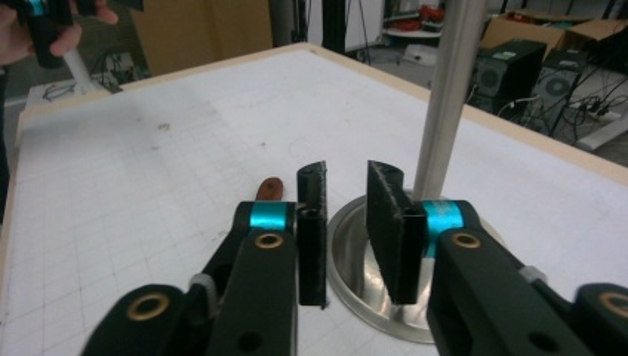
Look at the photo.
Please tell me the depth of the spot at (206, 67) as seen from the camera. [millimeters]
Estimated at 662 mm.
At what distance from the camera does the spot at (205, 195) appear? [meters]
Depth: 0.324 m.
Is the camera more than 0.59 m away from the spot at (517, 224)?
No
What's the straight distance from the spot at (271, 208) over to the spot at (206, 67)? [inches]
I get 25.9 in.
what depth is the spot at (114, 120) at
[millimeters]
Its depth is about 470 mm.
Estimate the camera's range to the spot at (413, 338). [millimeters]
Its depth is about 196 mm.
